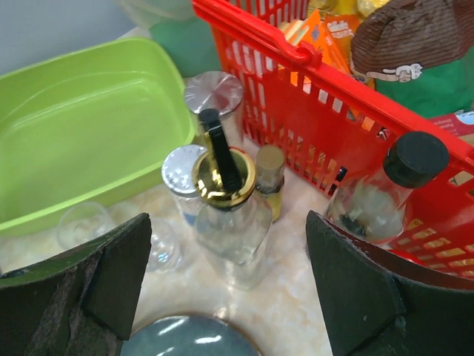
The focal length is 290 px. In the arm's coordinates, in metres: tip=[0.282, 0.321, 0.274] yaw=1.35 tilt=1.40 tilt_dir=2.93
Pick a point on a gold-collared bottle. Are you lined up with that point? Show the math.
Gold-collared bottle: pixel (226, 185)
Going straight down, the gripper lands at: (235, 262)
Gap right in the picture ≈ -0.002 m
Gap up in the picture ≈ 0.012 m
Picture right, in the arm's axes = (cos(yaw), sin(yaw)) = (cos(1.35), sin(1.35)) = (0.219, 0.976)
Picture up, in the arm's axes = (-sin(yaw), cos(yaw)) = (-0.976, 0.219)
Move = gap right × picture right + gap up × picture up = -0.002 × (0.219, 0.976) + 0.012 × (-0.976, 0.219) = (-0.012, 0.001) m
Target = tip + move = (0.282, 0.321) + (-0.012, 0.001) = (0.270, 0.322) m
Distance to move = √((-0.012)² + 0.001²) = 0.012 m
Lined up (within 0.02 m)? 0.012 < 0.02, so yes
